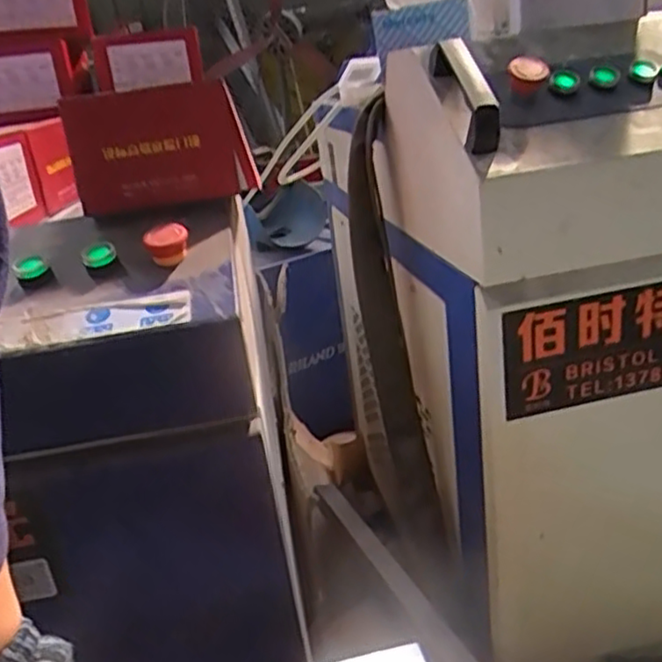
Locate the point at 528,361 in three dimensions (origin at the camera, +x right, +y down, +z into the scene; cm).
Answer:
(19.2, 2.9, 65.8)

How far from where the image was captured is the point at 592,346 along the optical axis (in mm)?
670

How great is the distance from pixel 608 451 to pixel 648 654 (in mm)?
275

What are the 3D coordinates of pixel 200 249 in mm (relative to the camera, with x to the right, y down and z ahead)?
(-113, -70, 589)

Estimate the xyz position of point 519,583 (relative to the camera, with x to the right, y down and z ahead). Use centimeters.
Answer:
(21.0, 28.2, 75.8)

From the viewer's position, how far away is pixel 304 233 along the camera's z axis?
166.8 centimetres

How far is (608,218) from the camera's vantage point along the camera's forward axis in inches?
26.04

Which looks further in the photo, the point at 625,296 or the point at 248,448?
the point at 625,296

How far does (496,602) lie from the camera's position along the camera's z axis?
0.762m

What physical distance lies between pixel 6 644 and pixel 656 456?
0.669 meters

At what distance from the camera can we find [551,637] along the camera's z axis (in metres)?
0.777

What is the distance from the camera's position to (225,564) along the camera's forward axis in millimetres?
595

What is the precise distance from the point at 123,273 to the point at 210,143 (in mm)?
144

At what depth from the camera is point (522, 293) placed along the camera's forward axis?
641 mm

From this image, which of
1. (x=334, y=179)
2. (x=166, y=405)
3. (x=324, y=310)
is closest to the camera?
(x=166, y=405)

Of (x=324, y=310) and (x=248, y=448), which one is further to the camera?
(x=324, y=310)

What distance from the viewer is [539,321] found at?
0.645m

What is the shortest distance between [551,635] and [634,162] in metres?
0.526

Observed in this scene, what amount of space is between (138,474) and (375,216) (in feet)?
1.462

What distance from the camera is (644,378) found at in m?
0.684

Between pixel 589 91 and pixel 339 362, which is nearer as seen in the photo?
pixel 589 91

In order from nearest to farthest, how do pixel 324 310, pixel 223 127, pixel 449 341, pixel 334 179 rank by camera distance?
1. pixel 223 127
2. pixel 449 341
3. pixel 334 179
4. pixel 324 310

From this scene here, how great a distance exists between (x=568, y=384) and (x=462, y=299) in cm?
13.4
